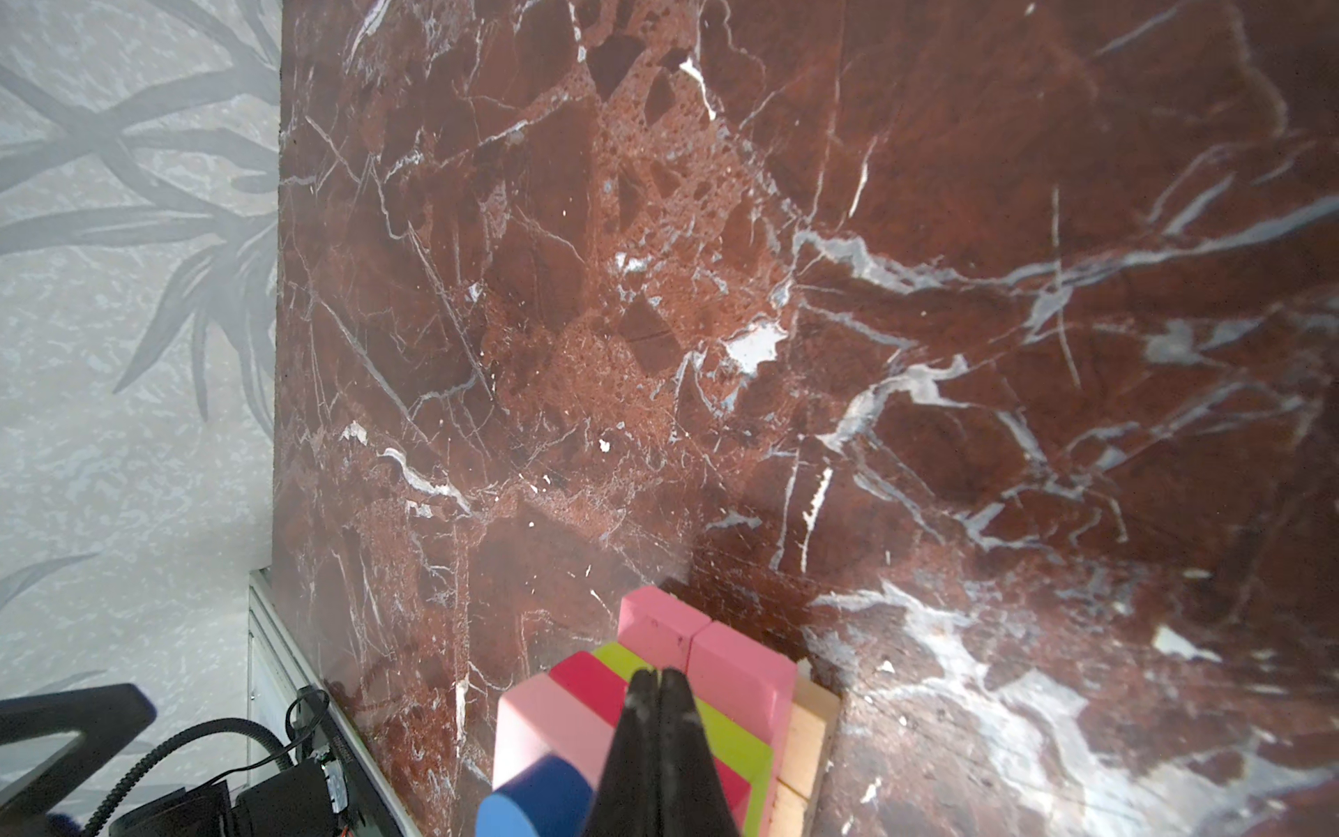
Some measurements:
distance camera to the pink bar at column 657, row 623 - 0.15m
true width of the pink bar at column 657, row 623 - 0.03m
